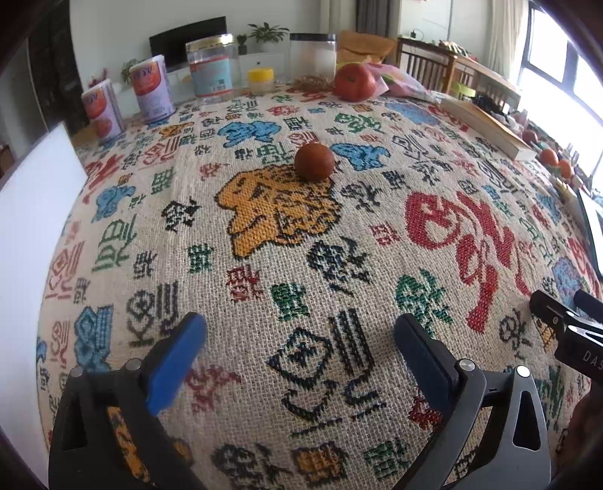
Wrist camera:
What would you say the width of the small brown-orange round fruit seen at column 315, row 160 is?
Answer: roughly 3.1 cm
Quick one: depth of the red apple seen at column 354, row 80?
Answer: I'd say 27.7 cm.
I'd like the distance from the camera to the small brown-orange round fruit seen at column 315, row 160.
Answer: Roughly 16.5 cm from the viewpoint.
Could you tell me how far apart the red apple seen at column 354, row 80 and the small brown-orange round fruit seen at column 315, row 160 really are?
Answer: Around 23.1 cm.
